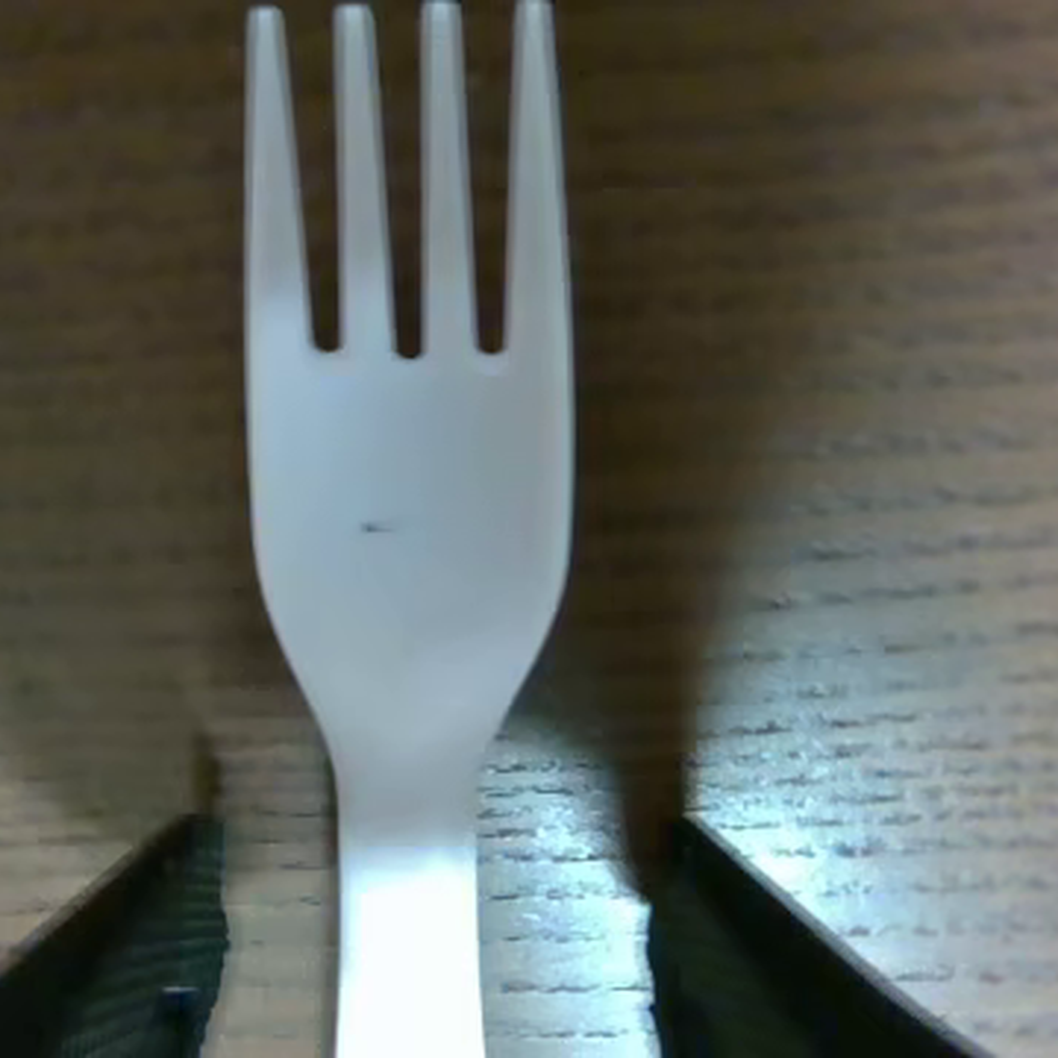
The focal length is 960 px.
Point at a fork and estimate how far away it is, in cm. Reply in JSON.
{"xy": [409, 445], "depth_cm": 7.5}
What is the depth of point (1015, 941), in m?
0.10
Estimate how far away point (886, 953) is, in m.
0.10
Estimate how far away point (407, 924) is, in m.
0.09
